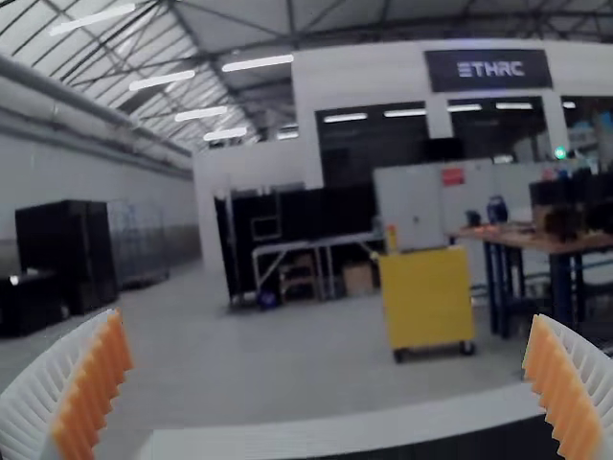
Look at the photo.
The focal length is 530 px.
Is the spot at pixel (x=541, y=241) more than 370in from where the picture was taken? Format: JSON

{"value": false}

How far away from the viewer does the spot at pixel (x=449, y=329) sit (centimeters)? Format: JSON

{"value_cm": 467.0}

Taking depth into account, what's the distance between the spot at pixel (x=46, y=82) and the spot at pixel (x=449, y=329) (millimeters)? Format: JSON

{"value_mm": 6694}

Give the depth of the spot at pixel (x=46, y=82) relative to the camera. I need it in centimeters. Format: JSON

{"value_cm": 671.4}

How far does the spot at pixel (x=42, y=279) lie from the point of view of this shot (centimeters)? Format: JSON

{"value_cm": 773.0}

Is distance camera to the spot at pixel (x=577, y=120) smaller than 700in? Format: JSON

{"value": true}

